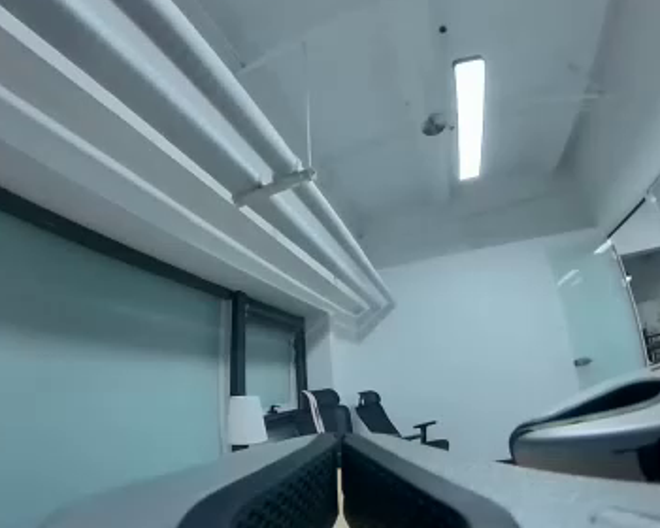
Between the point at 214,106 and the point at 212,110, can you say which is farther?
the point at 212,110

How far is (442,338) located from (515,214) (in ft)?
6.184

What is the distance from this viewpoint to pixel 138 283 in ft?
4.063

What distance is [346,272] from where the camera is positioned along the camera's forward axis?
2.304 meters

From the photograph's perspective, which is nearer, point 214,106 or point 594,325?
point 214,106

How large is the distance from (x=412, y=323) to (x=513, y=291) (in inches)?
49.57

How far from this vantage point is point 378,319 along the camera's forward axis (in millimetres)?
3406

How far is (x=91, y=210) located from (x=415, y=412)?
3242mm

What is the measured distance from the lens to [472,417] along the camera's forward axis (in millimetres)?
2568

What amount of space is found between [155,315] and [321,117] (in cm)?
212.3

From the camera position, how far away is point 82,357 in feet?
2.909

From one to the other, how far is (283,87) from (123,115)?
161.4 cm

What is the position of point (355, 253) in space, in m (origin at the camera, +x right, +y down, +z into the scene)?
(0.176, -0.074, 1.975)

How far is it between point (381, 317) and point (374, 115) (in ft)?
7.330

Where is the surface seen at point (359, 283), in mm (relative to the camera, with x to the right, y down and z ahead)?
(270, 181, 2618)

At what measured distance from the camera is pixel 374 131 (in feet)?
8.707

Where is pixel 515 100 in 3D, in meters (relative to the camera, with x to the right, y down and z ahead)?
(1.759, -1.618, 2.296)

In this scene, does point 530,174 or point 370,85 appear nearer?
point 370,85

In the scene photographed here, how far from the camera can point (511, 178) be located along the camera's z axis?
11.216ft

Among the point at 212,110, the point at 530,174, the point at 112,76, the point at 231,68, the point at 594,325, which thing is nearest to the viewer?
the point at 112,76

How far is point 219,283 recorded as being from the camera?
1.697 meters

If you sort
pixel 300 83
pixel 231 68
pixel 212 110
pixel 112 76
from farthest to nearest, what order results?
pixel 300 83 → pixel 231 68 → pixel 212 110 → pixel 112 76

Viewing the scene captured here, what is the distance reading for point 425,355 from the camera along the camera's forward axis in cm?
302.8
